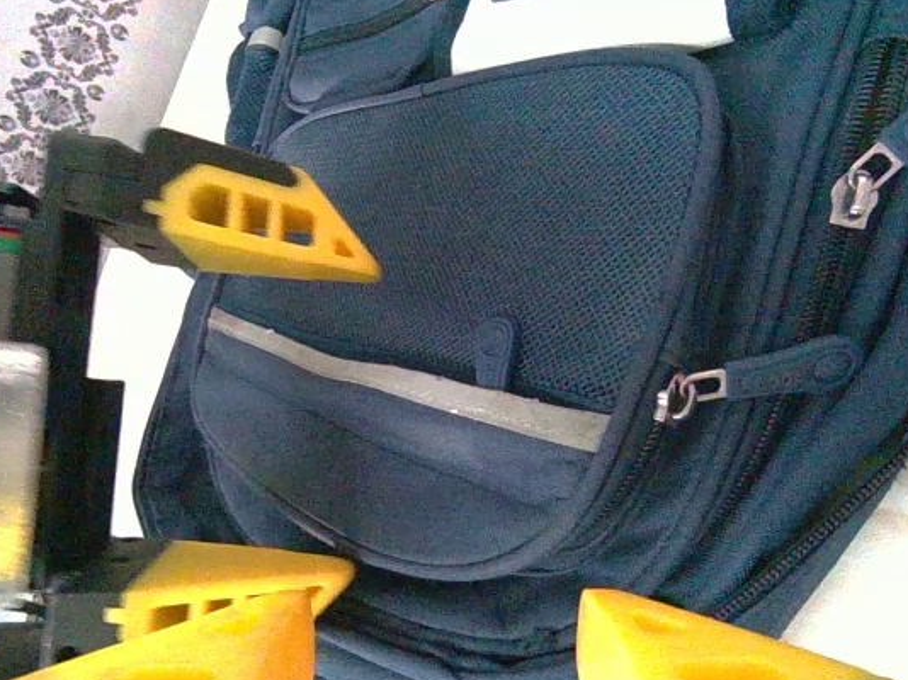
the zip pulls at pixel x=677, y=395 left/right from fingers (inches; use signs: + is right) = 2
viewer distance to the zip pulls at pixel x=677, y=395 (inches) = 6
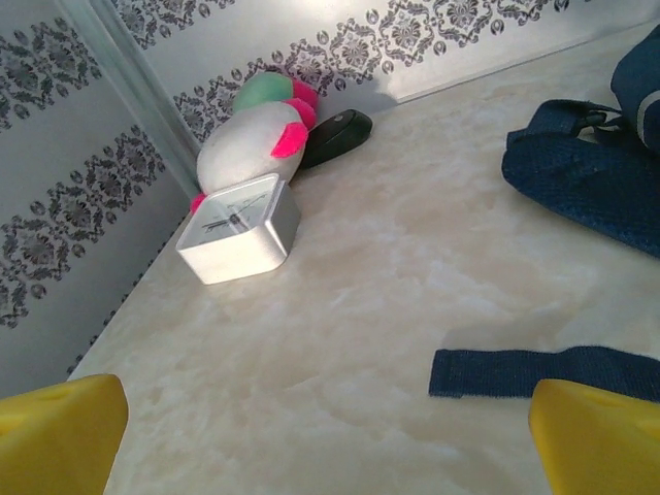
the loose dark-blue strap at pixel x=516, y=371 left/right from fingers (inches; count right as positive) = 3
viewer distance to the loose dark-blue strap at pixel x=516, y=371 (inches) = 7
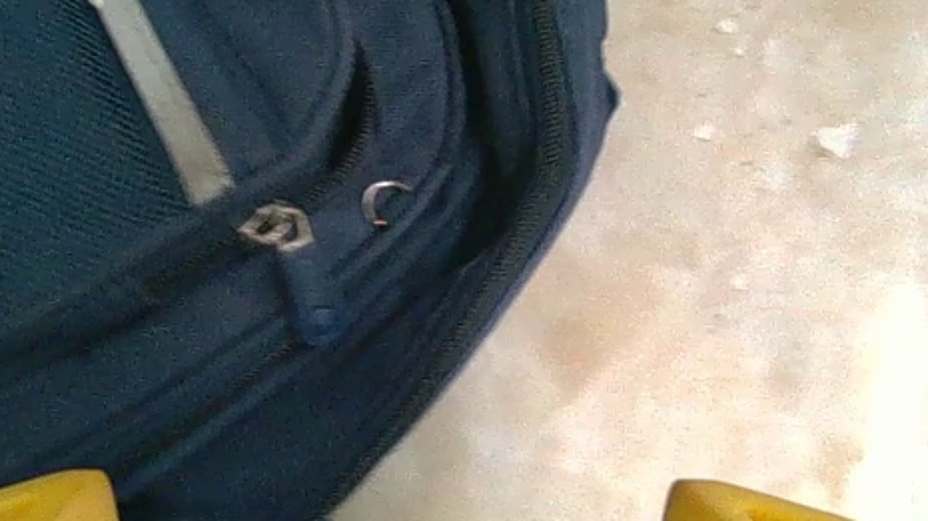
the metal zip puller at pixel x=276, y=228 left/right from fingers (inches; count right as positive) = -1
viewer distance to the metal zip puller at pixel x=276, y=228 (inches) = 7
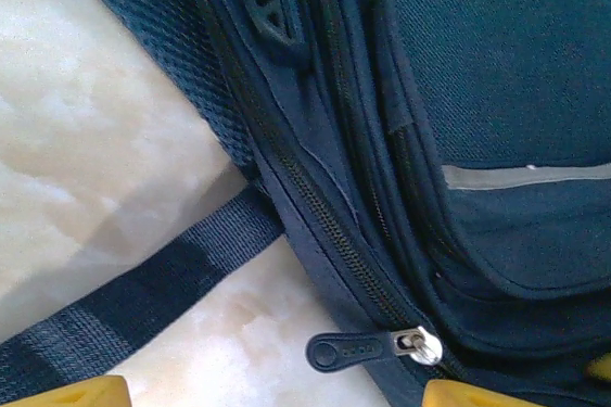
the dark strap at pixel x=96, y=316 left/right from fingers (inches; use signs: + is right) = -2
viewer distance to the dark strap at pixel x=96, y=316 (inches) = 5
